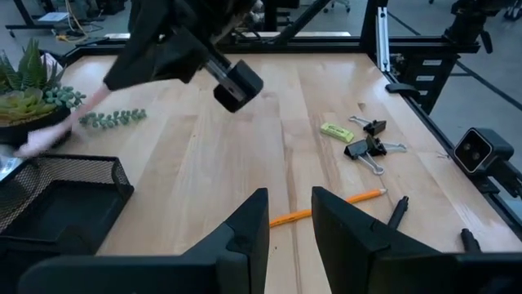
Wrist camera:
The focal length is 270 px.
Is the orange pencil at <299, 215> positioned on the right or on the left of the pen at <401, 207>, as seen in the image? left
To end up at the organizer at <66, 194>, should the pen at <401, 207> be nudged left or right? left
